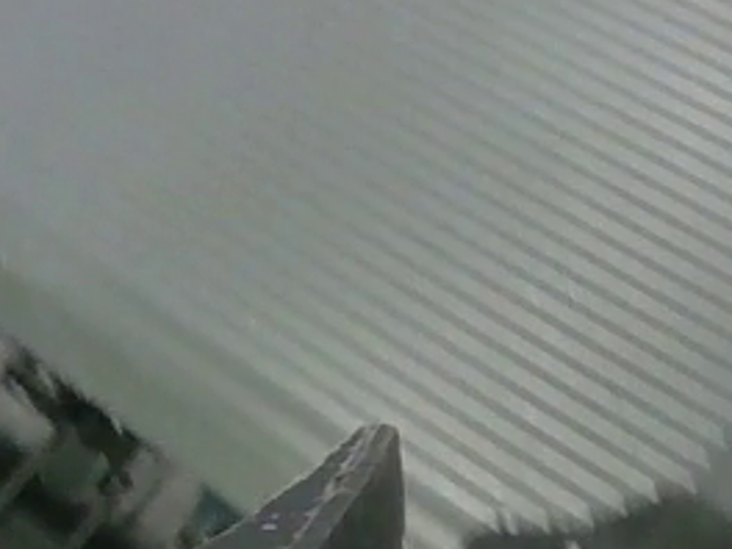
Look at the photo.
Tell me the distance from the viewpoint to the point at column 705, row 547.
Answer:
That's 203 mm.
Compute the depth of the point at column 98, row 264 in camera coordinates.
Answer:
It's about 263 mm away.
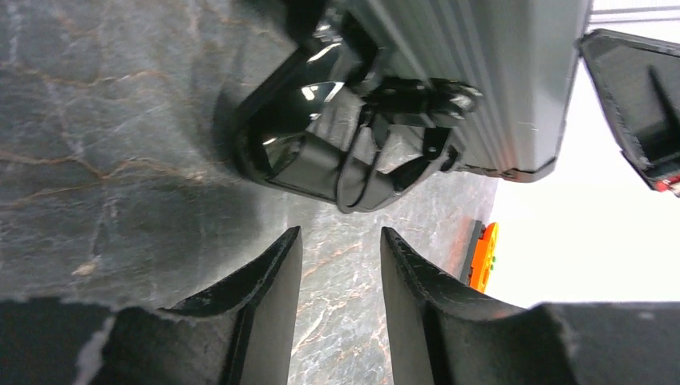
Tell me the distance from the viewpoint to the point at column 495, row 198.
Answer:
That's 741 mm.
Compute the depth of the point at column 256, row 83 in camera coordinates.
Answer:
It's about 132 mm away.
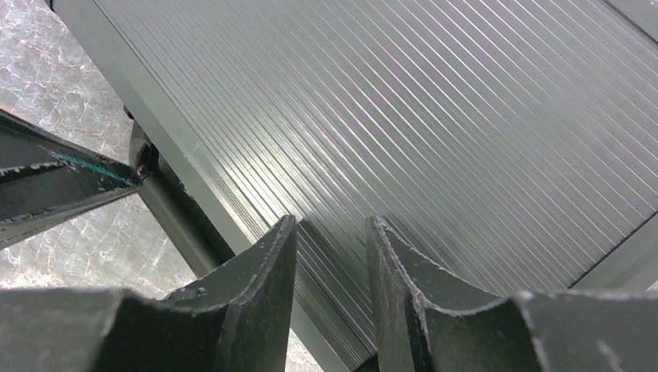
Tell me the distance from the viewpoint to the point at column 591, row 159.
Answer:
That's 144 mm.
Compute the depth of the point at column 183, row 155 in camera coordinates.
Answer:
It's about 167 mm away.
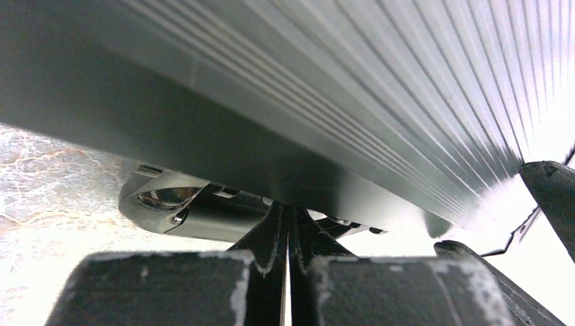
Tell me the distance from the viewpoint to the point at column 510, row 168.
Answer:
That's 132 mm.
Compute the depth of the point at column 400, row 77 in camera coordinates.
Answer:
It's about 65 mm away.
